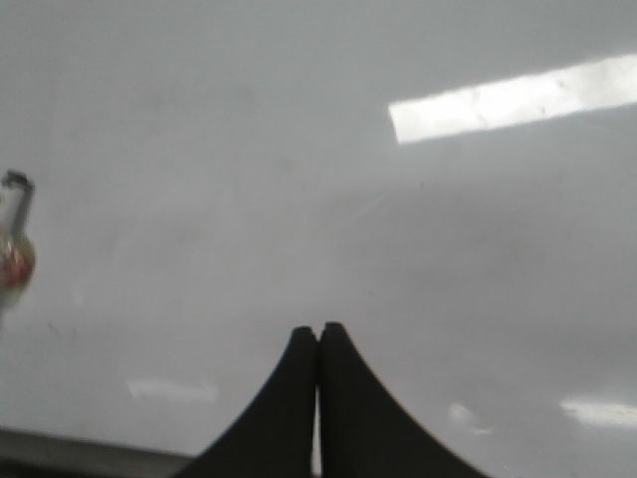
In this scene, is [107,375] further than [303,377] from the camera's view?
Yes

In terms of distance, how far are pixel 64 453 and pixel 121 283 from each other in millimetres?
111

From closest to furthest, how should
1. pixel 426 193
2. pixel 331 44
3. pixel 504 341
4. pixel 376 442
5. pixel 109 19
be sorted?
1. pixel 376 442
2. pixel 504 341
3. pixel 426 193
4. pixel 331 44
5. pixel 109 19

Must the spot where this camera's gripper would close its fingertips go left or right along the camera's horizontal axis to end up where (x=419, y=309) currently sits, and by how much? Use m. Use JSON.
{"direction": "right", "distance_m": 0.048}

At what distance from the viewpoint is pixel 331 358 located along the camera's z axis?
3.71 inches

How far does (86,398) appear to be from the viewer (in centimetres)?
31.0

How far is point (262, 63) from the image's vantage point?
11.90 inches

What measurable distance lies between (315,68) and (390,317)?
0.150 m

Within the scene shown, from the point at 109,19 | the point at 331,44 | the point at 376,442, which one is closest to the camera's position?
the point at 376,442

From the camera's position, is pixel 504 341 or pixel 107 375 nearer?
pixel 504 341

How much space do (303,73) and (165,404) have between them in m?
0.212

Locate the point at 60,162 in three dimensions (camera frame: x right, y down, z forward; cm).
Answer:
(-18.7, -4.7, 35.0)

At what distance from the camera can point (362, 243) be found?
26.1 cm

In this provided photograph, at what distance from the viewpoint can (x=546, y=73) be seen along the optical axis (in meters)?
0.241

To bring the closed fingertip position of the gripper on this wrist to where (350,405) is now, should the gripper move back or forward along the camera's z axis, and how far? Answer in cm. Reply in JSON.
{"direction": "back", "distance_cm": 3.8}

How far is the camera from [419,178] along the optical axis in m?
0.256

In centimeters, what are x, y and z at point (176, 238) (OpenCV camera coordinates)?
(-9.1, 0.6, 30.4)

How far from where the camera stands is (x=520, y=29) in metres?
0.249

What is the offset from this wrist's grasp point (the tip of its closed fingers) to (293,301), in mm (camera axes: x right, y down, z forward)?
(-17, 9, 153)

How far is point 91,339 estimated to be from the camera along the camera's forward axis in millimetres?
315

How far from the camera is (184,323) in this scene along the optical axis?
29.3 centimetres

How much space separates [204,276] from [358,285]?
0.096 metres

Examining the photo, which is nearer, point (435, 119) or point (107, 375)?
point (435, 119)

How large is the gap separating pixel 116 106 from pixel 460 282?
0.843ft

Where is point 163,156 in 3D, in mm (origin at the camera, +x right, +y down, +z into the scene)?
(-103, -46, 317)

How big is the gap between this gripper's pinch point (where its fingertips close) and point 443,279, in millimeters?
141

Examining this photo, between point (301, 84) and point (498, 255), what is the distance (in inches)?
5.86
